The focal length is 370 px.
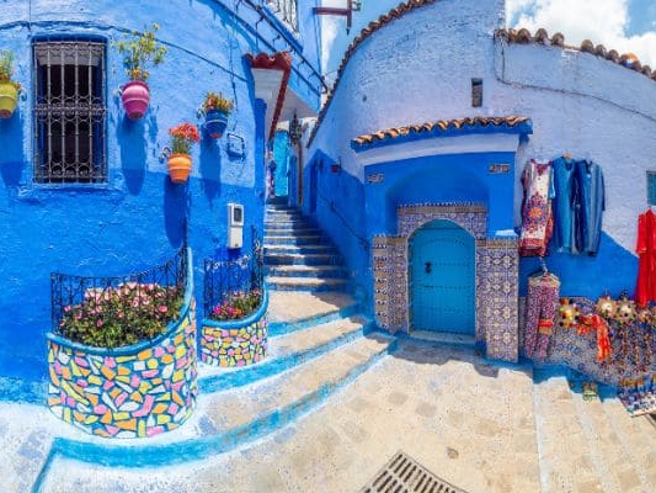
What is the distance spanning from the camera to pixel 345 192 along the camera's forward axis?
872cm

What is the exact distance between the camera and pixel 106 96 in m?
4.36

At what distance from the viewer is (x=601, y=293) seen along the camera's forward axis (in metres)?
6.54

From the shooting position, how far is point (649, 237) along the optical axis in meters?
6.64

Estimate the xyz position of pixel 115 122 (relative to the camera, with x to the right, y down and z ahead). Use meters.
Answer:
(-2.61, -1.51, 4.39)

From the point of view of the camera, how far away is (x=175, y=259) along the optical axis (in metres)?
4.81

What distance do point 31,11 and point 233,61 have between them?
247 cm

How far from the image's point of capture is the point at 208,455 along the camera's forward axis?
3851mm

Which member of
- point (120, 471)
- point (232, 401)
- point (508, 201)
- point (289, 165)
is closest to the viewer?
point (120, 471)

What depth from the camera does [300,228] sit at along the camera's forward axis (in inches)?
423

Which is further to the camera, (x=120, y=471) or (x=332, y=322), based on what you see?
(x=332, y=322)

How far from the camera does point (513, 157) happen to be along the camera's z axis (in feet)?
20.0

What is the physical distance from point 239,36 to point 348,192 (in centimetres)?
391

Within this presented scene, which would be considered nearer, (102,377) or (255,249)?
(102,377)

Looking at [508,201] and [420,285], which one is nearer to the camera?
[508,201]

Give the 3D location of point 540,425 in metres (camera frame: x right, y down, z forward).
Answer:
(2.83, 2.39, 5.04)

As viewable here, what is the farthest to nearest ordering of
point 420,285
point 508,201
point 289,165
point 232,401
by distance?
point 289,165, point 420,285, point 508,201, point 232,401

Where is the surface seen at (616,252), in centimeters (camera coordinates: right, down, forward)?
(499, 10, 662)

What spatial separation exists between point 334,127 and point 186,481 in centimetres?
807

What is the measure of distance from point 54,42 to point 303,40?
19.2 feet

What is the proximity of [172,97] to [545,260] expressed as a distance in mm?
6387

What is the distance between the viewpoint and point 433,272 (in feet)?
24.1

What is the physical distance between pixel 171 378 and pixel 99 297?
1.27 metres
